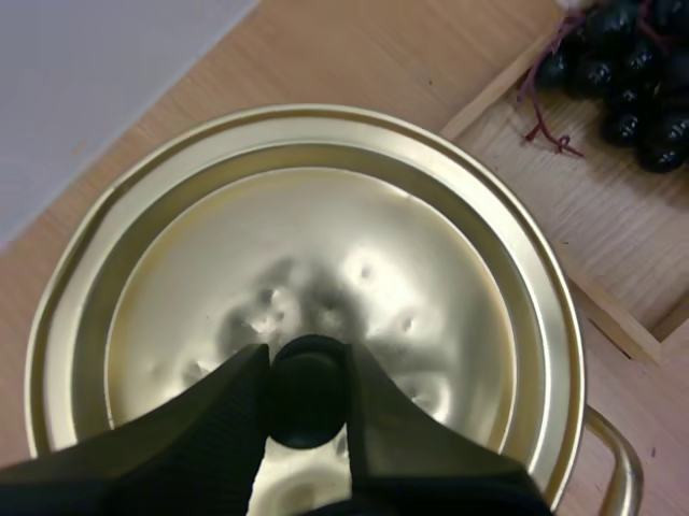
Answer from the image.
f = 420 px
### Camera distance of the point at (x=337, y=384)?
Approx. 4.4 inches.

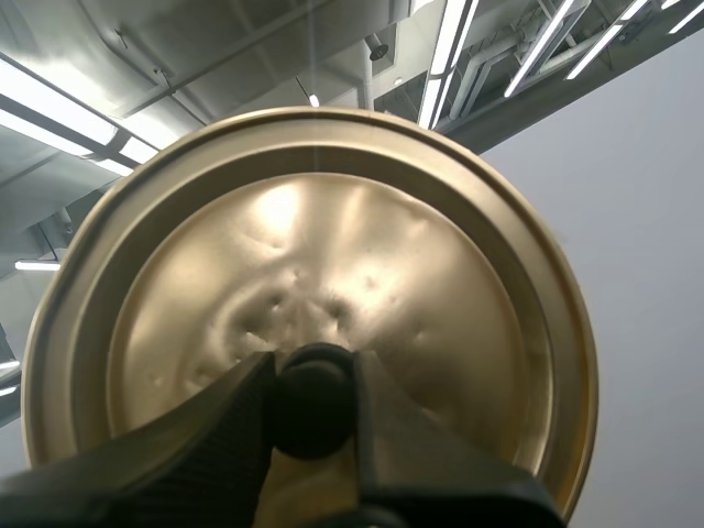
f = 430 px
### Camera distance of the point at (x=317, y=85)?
Approx. 99.1 inches.

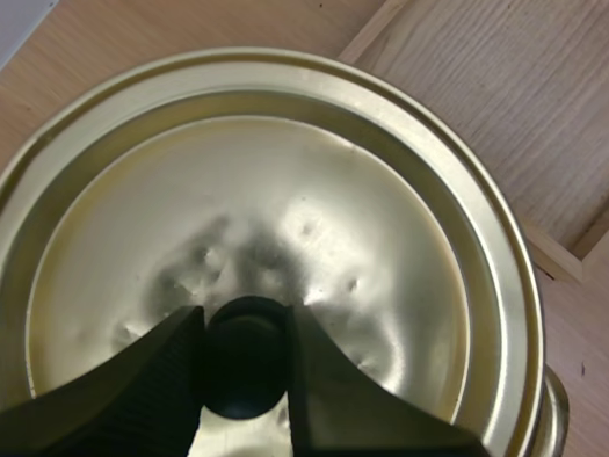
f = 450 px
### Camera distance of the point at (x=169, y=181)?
Approx. 5.5 inches.

